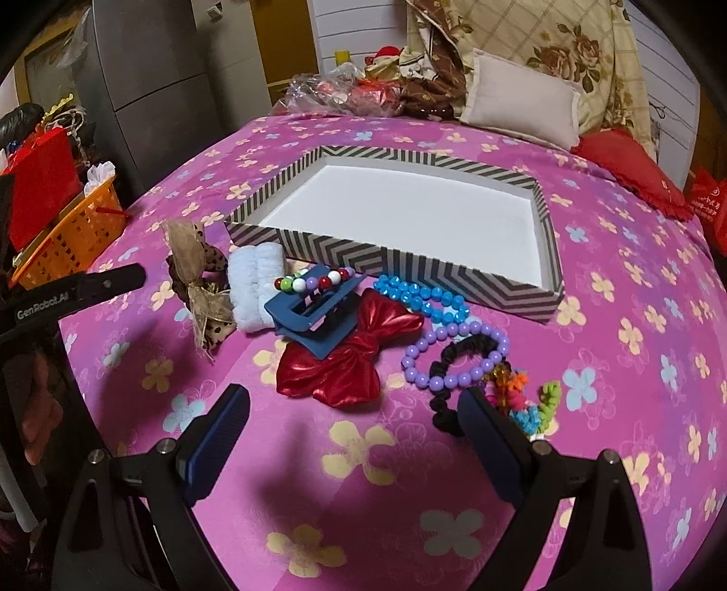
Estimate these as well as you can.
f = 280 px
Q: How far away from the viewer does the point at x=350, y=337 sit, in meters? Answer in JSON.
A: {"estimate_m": 0.19}
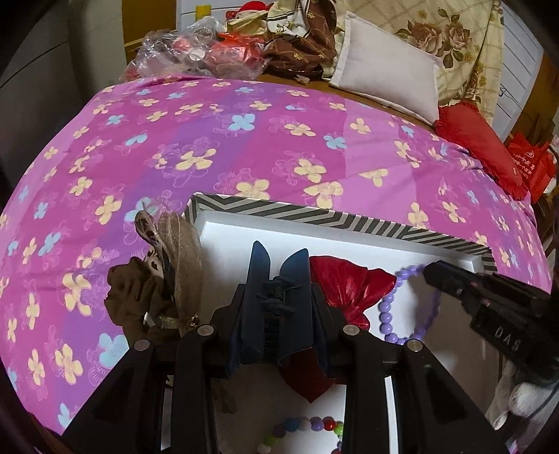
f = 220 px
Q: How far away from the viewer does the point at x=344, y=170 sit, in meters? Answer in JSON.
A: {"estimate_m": 0.25}
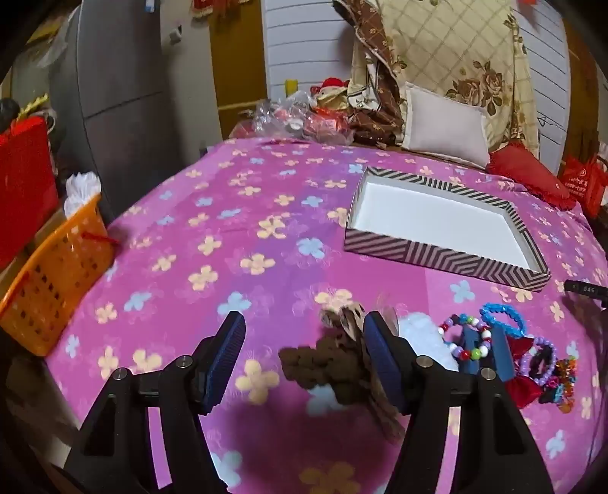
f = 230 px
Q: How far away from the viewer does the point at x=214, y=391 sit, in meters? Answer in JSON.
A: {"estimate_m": 0.07}
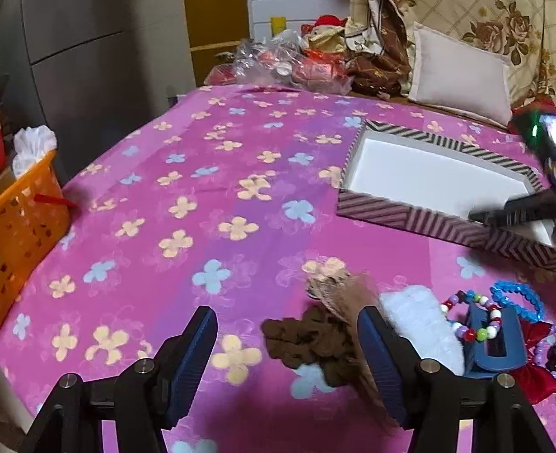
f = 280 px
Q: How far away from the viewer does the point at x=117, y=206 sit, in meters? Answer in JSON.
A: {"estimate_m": 0.37}
